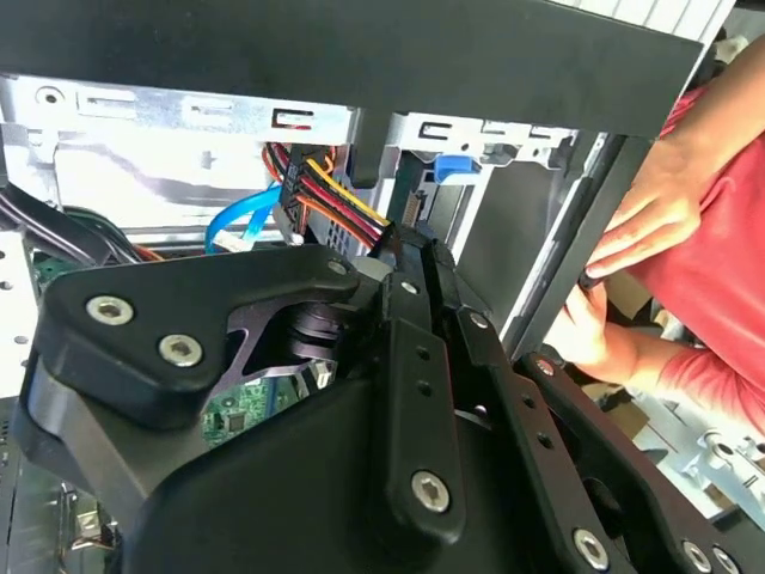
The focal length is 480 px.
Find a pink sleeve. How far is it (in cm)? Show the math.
Pixel: (697, 373)
Edge pixels: (710, 409), (728, 366)
Size in the image = sqrt((728 - 710)**2 + (409 - 366)**2) = 47 px
Actual size ~ 7.1 cm
Depth = focal length * actual size / size in the image = 480 * 7.1 / 47 = 72.5 cm
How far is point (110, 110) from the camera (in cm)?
10.9
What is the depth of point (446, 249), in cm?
15.3
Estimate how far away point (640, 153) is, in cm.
19.3
